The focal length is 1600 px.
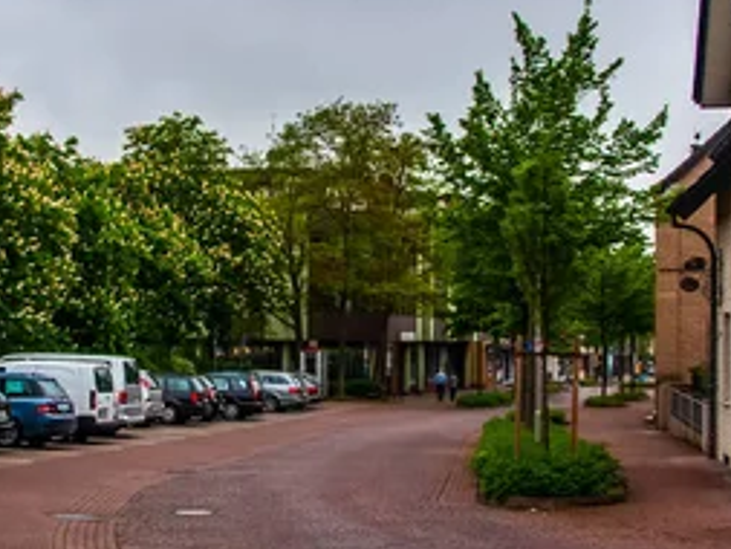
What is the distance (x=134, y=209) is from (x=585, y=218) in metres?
37.9

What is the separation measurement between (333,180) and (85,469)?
45149mm

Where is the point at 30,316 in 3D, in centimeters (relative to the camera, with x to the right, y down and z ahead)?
(-904, 114, 4273)

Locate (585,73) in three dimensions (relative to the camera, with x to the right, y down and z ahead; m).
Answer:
(3.25, -2.99, 24.15)

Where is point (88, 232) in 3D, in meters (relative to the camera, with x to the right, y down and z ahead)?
(-8.79, -1.33, 50.27)

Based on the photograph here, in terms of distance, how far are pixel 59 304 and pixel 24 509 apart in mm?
26465

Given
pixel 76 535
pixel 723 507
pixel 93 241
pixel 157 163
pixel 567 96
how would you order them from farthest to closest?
1. pixel 157 163
2. pixel 93 241
3. pixel 567 96
4. pixel 723 507
5. pixel 76 535

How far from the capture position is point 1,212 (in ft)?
136

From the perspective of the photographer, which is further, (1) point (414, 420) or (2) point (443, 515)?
(1) point (414, 420)

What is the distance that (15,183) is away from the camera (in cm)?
4146

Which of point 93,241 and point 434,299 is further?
point 434,299

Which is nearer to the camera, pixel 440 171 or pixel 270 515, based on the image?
pixel 270 515

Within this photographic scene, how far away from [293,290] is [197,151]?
370 inches

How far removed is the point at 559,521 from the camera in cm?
1849

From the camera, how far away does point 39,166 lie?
4505cm

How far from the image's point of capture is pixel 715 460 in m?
29.6

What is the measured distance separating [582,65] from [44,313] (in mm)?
23344

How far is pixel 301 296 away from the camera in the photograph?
237 feet

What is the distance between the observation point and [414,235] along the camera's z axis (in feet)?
233

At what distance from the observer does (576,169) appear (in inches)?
944

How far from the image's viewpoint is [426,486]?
936 inches

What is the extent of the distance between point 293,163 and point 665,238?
23.8 metres

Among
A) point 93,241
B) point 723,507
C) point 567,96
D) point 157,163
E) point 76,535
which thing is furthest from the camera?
point 157,163
